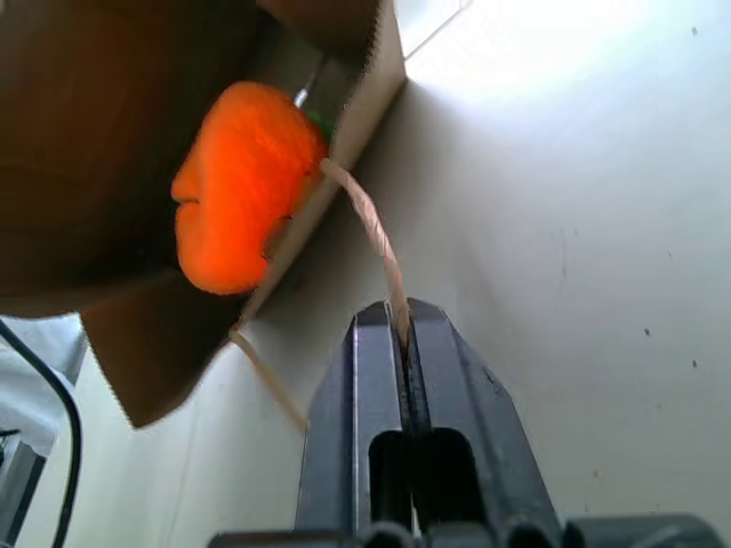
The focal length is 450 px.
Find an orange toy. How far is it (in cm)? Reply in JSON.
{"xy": [246, 183], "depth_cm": 17.9}
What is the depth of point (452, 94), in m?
0.202
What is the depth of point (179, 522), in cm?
26.9
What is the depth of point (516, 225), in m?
0.152
